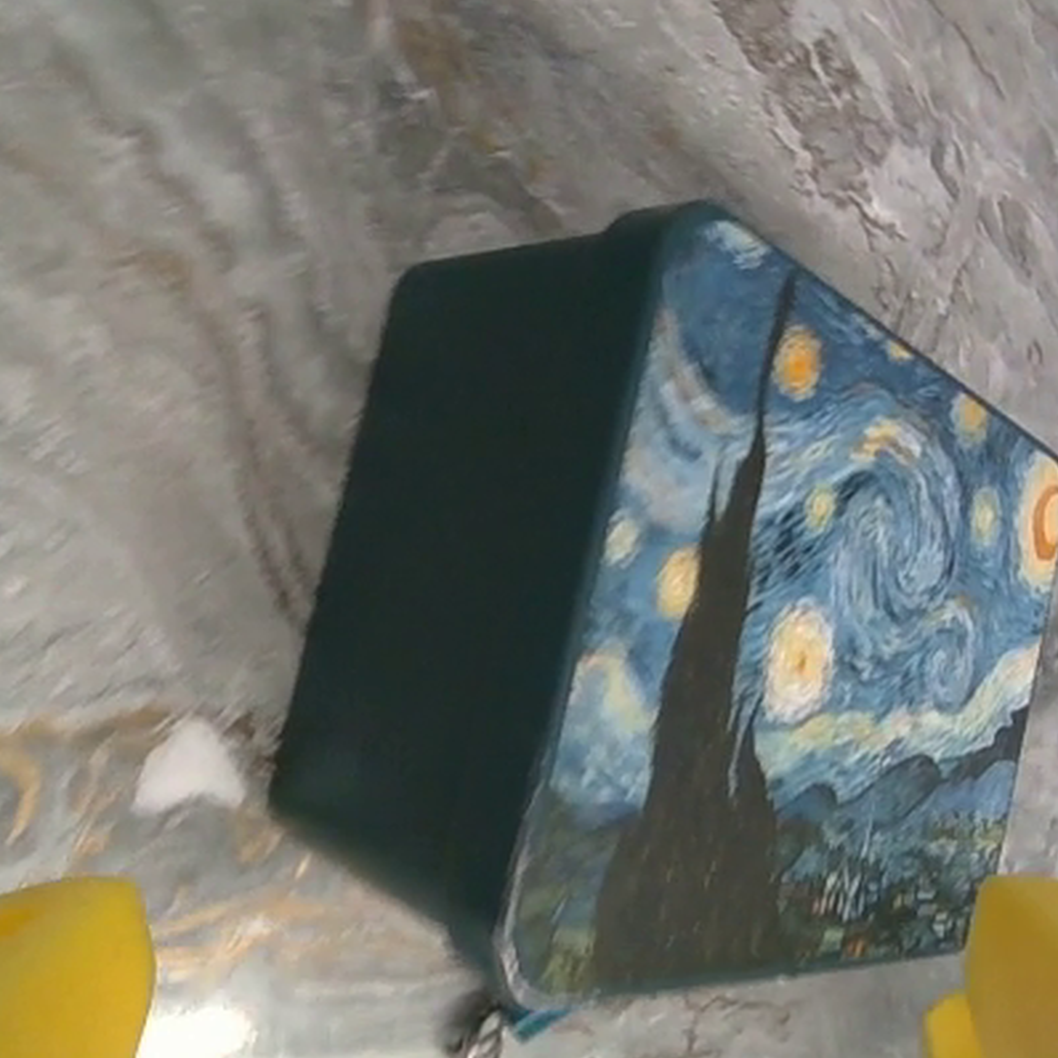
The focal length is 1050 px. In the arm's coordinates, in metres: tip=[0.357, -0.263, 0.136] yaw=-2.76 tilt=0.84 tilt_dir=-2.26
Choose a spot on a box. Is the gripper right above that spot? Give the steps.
Box: at (477, 572)
Where the gripper would land: (73, 708)
Error right in the image ≈ 0.048 m
Error up in the image ≈ 0.024 m
Image right, in the arm's axes = (cos(yaw), sin(yaw)) = (cos(-2.76), sin(-2.76)) = (-0.928, -0.372)
Image up, in the arm's axes = (-sin(yaw), cos(yaw)) = (0.372, -0.928)
Move = error right × image right + error up × image up = 0.048 × (-0.928, -0.372) + 0.024 × (0.372, -0.928) = (-0.036, -0.040) m
Goal = tip + move = (0.357, -0.263) + (-0.036, -0.040) = (0.321, -0.303) m
Length of the move = √((-0.036)² + (-0.040)²) = 0.054 m
Lined up (within 0.02 m)? 0.054 ≥ 0.02, so no
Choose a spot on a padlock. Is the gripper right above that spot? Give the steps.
Padlock: at (487, 1046)
Where the gripper would land: (73, 708)
Error right in the image ≈ 0.096 m
Error up in the image ≈ -0.100 m
Image right, in the arm's axes = (cos(yaw), sin(yaw)) = (cos(-2.76), sin(-2.76)) = (-0.928, -0.372)
Image up, in the arm's axes = (-sin(yaw), cos(yaw)) = (0.372, -0.928)
Move = error right × image right + error up × image up = 0.096 × (-0.928, -0.372) + (-0.100) × (0.372, -0.928) = (-0.126, 0.057) m
Goal = tip + move = (0.357, -0.263) + (-0.126, 0.057) = (0.231, -0.206) m
Length of the move = √((-0.126)² + 0.057²) = 0.138 m
Lined up (within 0.02 m)? 0.138 ≥ 0.02, so no
